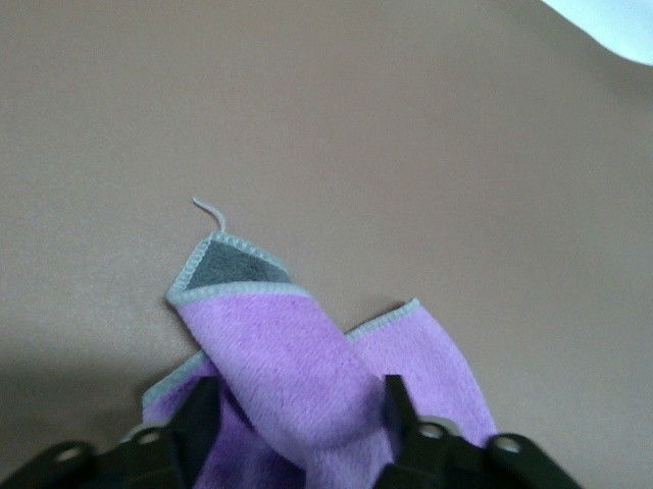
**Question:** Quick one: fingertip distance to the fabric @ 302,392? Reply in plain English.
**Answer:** 2.1 cm from the fingertips.

